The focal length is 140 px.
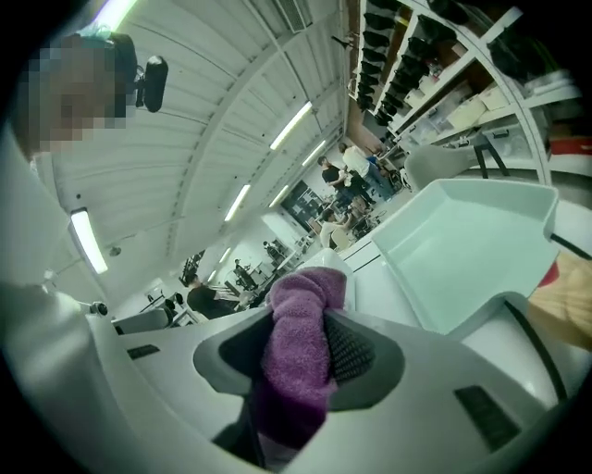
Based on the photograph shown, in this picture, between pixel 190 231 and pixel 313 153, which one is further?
pixel 313 153

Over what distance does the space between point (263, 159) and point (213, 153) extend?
1.68m

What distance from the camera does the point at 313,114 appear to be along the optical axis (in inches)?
99.30

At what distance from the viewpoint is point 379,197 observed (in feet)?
11.06

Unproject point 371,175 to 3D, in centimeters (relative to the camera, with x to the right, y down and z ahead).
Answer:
(155.1, -136.1, 265.3)

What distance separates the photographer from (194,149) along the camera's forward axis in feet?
5.42

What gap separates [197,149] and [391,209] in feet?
11.16

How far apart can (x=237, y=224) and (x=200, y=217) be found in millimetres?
1652

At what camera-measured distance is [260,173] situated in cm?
368.4

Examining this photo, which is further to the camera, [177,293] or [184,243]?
[184,243]

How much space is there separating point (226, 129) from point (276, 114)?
1169 millimetres

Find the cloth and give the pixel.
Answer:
(302, 310)

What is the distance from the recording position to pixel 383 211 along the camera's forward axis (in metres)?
2.51

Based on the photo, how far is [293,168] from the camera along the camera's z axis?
15.298 feet

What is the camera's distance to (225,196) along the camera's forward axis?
350.2 cm

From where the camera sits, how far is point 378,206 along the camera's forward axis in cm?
290.9

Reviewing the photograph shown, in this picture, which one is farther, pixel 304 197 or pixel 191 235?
pixel 304 197

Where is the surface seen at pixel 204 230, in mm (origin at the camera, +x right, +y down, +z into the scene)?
(-2893, -274, 3830)
